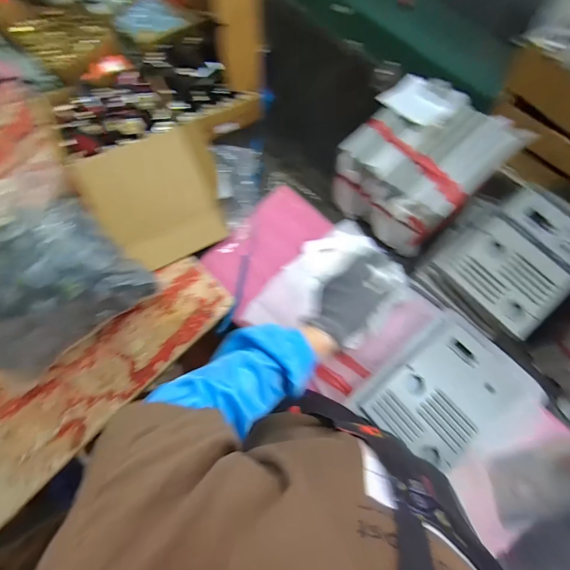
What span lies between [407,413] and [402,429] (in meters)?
0.026

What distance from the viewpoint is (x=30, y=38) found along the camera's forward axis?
840 millimetres

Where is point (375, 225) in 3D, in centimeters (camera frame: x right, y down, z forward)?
(18.1, -11.8, 63.7)

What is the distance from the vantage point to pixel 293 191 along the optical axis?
2.324ft

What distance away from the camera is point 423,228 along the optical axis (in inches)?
22.14

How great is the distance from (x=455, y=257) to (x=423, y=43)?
70.1 centimetres

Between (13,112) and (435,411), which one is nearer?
(435,411)

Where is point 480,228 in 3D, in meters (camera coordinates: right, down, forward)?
(0.361, -0.105, 0.589)

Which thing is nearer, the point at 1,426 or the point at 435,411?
the point at 435,411

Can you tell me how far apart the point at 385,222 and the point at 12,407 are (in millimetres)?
784

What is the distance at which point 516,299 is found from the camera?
518 millimetres

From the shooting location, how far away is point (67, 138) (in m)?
0.670

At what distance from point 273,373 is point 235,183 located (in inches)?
17.84

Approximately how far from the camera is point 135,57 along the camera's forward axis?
0.851 meters

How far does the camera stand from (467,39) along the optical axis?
81.5cm

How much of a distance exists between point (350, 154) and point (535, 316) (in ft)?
1.306

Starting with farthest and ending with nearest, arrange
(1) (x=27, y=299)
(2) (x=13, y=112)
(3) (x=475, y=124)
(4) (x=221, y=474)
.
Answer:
(2) (x=13, y=112) > (3) (x=475, y=124) > (1) (x=27, y=299) > (4) (x=221, y=474)

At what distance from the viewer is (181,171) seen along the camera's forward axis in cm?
68.2

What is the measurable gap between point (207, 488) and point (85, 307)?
436 mm

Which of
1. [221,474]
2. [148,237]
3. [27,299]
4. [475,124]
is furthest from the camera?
[148,237]

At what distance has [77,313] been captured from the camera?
0.504m

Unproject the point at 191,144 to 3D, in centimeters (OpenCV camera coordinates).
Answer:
(-20.2, -30.3, 69.0)
